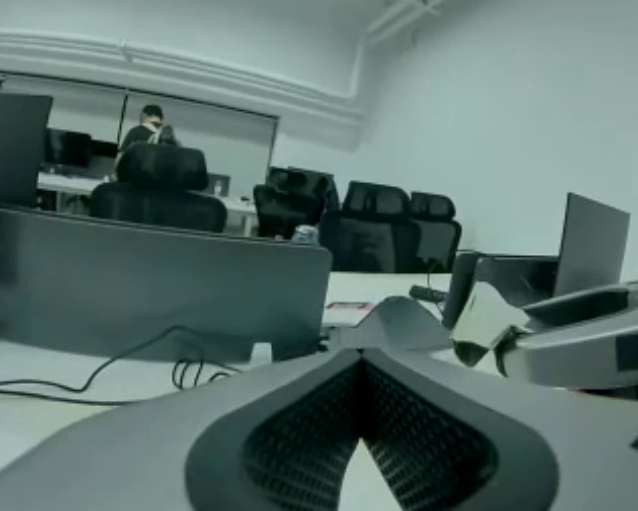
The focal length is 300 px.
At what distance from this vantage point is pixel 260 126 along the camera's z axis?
11.291ft

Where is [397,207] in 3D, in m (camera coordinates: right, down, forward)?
(0.389, -0.230, 1.457)

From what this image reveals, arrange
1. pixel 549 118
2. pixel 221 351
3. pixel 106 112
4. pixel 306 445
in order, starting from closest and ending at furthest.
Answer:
pixel 306 445
pixel 221 351
pixel 549 118
pixel 106 112

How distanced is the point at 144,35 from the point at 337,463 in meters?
3.772

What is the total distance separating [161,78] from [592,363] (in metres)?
3.775

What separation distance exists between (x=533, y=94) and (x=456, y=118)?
0.704m

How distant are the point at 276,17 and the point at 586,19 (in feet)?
9.767

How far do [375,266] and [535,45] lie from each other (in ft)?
5.869

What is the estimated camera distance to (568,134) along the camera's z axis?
51.26 inches

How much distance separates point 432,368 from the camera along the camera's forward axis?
97 millimetres

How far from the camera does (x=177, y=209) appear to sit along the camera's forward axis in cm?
114.1

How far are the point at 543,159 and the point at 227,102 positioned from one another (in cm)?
325.4

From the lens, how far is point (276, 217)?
7.740 feet

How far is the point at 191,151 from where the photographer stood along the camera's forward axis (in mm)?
1142

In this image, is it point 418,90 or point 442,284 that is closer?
point 442,284

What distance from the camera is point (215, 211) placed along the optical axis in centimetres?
118.4

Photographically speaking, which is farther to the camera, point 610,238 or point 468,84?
point 468,84

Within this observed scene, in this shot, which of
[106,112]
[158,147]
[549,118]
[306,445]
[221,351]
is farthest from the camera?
[106,112]

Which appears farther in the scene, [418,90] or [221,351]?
[418,90]

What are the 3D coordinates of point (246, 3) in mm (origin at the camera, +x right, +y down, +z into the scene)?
(-877, -2680, 2607)

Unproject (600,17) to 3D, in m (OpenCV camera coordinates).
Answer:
(1.576, -1.280, 0.953)

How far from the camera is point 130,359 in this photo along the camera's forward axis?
55.0 centimetres

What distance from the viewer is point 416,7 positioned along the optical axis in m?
2.053
